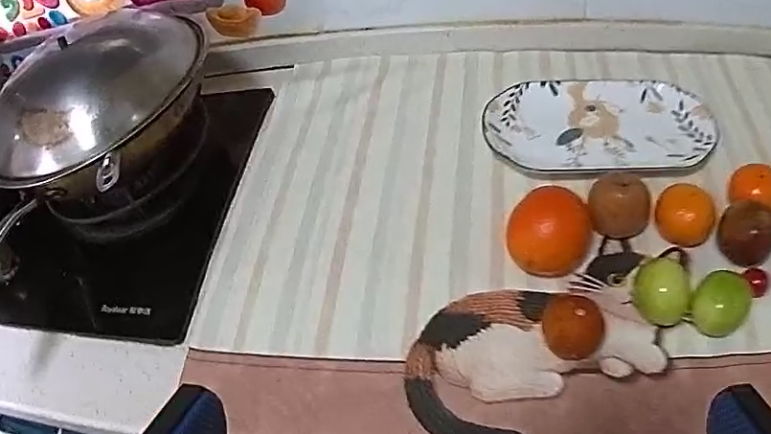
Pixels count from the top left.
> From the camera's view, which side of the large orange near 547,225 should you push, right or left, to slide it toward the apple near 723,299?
Left
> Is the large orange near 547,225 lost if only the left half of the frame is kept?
Yes
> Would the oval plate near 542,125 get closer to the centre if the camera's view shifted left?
No
